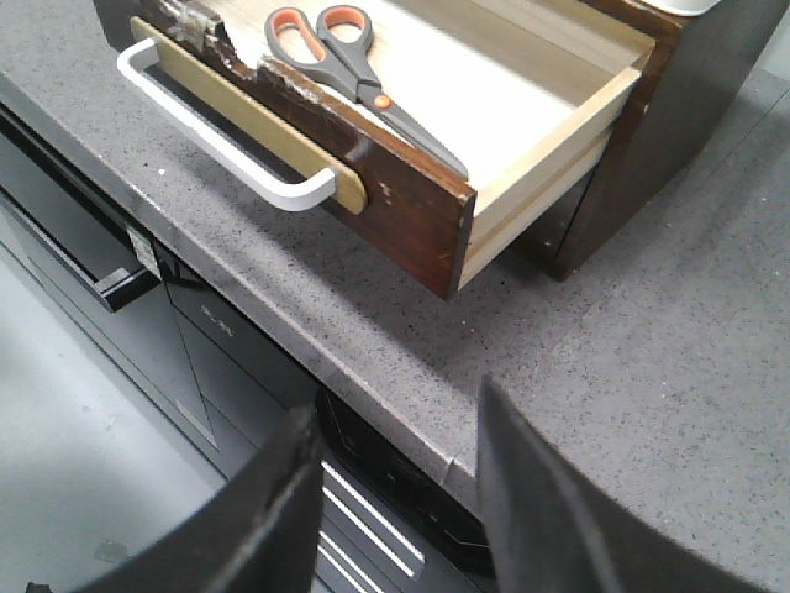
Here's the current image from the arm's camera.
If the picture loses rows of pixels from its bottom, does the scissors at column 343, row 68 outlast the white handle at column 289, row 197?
yes
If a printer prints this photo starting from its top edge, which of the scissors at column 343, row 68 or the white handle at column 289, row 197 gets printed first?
the scissors
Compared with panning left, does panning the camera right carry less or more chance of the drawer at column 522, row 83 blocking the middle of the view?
more
